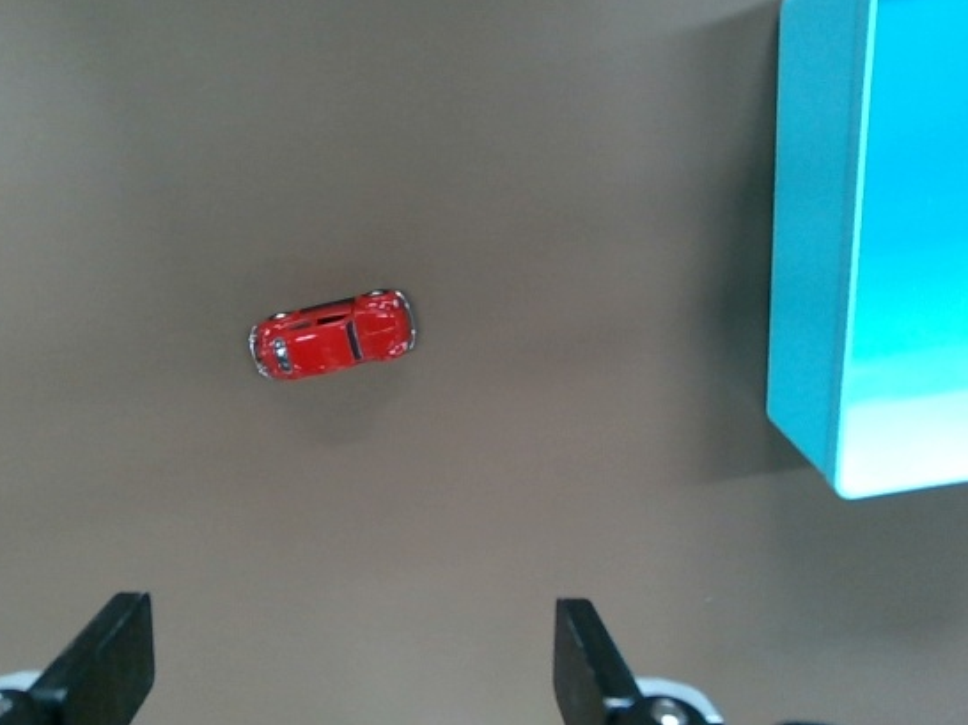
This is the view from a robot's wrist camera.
What gripper opening do I need for the red beetle toy? I need it in centimetres. Answer in JSON.
=> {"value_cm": 4.5}
Please compute the straight-line distance between the blue box near (819, 233) and the red beetle toy near (332, 335). I need it in centimetres. Answer in JSON.
=> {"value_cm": 30.6}
Report the longest visible dimension of the red beetle toy. I need it in centimetres. Answer in JSON.
=> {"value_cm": 11.2}
What's the distance to the blue box from the camera position? I need it in centimetres. Answer in JSON.
=> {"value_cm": 41.0}
